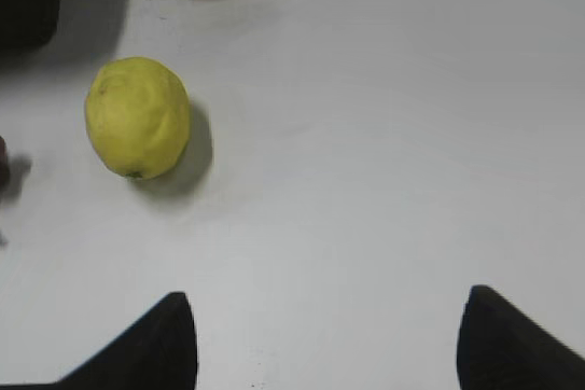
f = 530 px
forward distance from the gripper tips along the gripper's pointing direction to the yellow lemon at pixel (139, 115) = 0.24 m
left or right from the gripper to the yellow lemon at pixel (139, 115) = Left
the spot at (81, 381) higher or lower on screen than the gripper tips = Lower
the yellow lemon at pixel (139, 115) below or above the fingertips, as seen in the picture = Above
